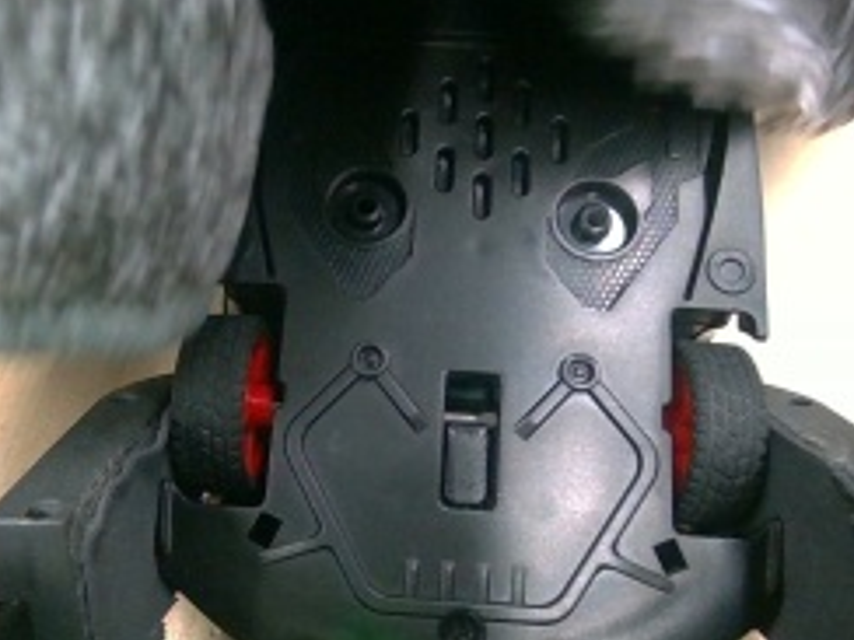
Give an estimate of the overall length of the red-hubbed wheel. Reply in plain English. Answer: It's about 0.021 m long.
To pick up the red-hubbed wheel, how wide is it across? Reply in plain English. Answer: It's about 0.011 m across.
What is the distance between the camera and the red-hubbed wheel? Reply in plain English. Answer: The camera is 0.081 m from the red-hubbed wheel.
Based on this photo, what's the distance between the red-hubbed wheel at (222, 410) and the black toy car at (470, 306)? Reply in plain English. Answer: That's roughly 0.029 m.
